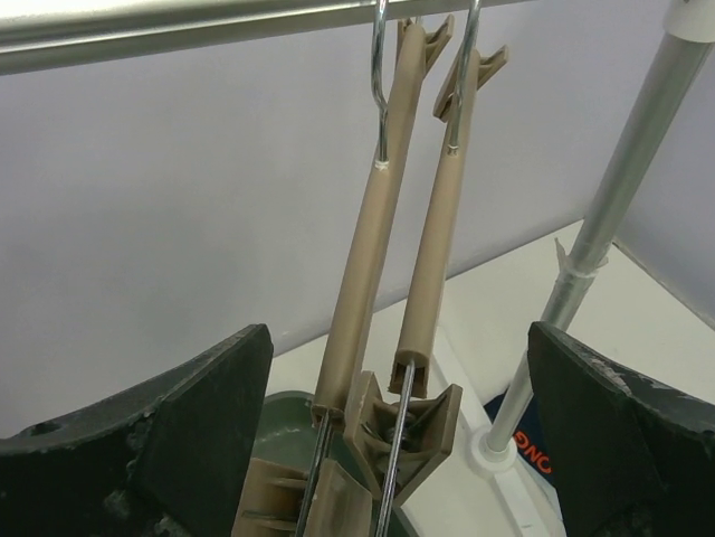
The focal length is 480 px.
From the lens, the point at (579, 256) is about 294 mm away.
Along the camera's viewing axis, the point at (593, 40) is 554 mm out.
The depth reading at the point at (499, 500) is 541 mm.
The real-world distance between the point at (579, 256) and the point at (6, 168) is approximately 399 mm.
